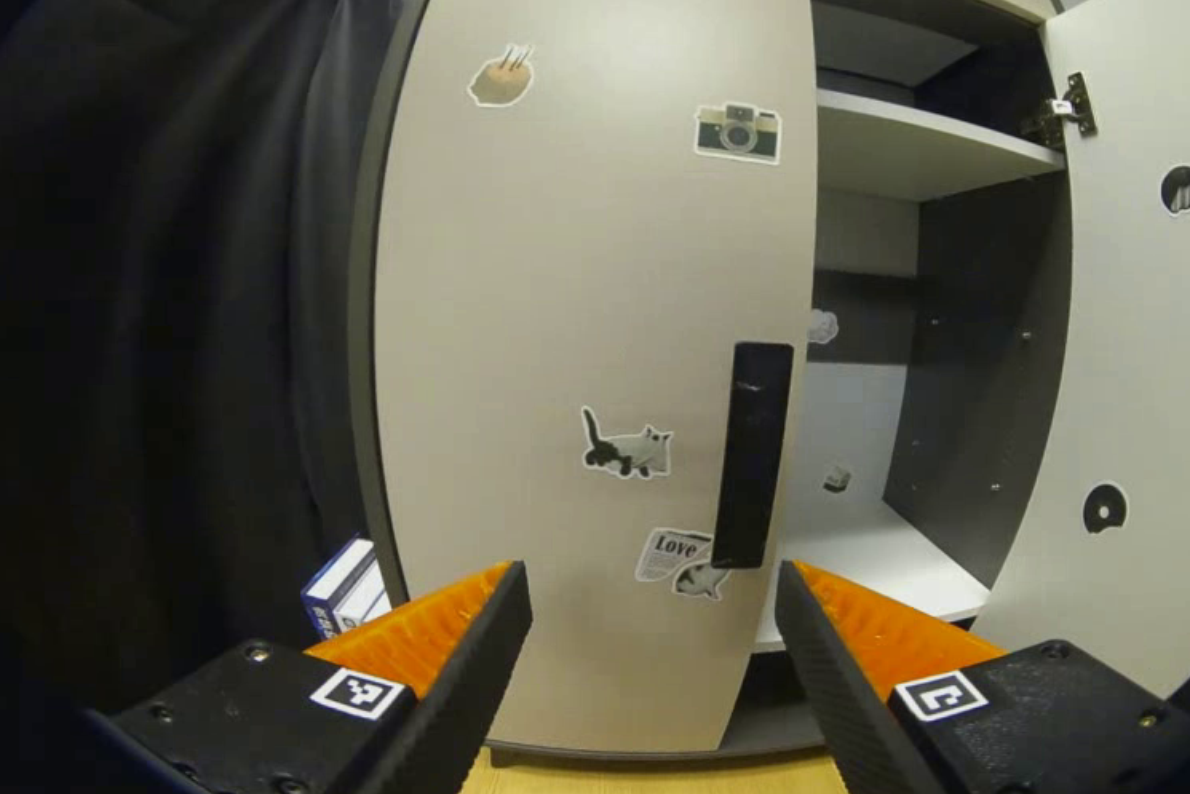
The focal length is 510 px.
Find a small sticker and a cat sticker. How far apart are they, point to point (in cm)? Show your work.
Small sticker: pixel (505, 77), depth ≈ 25.3 cm
Cat sticker: pixel (626, 452), depth ≈ 28.7 cm
Difference in the image plane ≈ 26.0 cm
Depth difference = 28.7 - 25.3 = 3.4 cm
Total distance = sqrt(difference in the image plane^2 + depth difference^2) = sqrt(26.0^2 + 3.4^2) = 26.2 cm
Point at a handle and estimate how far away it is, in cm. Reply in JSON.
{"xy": [761, 373], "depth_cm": 24.7}
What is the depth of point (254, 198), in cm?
56.9
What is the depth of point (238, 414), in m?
0.570
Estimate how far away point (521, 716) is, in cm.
33.1
